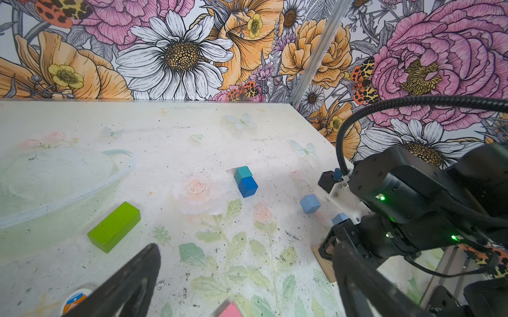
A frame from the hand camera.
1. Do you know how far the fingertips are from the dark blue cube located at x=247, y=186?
30.0 centimeters
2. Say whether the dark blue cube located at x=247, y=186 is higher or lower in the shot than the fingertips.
higher
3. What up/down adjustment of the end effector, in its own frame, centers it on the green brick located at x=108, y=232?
down by 12.4 centimeters
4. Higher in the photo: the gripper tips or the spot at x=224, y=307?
the gripper tips
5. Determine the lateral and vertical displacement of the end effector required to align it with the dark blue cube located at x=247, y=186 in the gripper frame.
right by 0.4 centimeters, down by 15.2 centimeters
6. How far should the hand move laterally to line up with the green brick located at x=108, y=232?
left by 19.7 centimeters
